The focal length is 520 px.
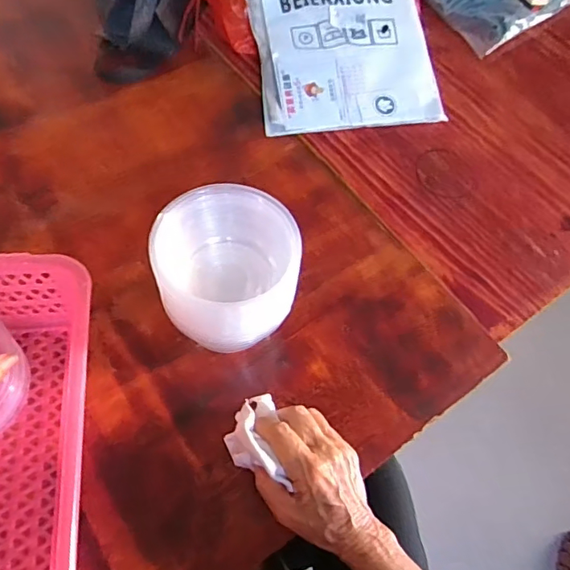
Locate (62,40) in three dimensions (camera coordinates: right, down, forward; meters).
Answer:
(-0.291, -0.317, 0.688)

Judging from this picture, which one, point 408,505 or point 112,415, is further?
point 408,505

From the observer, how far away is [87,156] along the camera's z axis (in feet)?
1.962

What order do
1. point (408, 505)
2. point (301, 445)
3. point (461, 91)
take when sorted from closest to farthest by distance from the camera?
1. point (301, 445)
2. point (408, 505)
3. point (461, 91)

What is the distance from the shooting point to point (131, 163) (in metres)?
0.594

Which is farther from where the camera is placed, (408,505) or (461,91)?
(461,91)

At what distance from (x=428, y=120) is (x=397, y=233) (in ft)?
0.570

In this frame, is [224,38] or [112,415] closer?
[112,415]

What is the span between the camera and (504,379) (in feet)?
3.825

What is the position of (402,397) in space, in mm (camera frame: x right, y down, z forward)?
(112, 108, 495)

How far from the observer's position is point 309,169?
0.619m

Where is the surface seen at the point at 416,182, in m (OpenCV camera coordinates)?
(0.152, -0.118, 0.621)

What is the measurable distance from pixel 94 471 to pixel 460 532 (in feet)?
2.770

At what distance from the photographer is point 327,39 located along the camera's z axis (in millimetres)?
669

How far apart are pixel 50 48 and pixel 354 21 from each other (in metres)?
0.391

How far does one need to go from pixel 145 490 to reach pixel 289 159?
0.395 meters

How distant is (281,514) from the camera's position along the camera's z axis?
1.302ft

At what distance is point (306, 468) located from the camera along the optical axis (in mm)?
388

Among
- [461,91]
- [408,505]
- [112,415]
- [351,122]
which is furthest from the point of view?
[461,91]

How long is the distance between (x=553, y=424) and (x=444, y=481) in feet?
0.978

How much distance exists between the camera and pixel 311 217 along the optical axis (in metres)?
0.589

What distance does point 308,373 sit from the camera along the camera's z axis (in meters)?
0.494

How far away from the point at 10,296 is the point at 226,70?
1.312ft
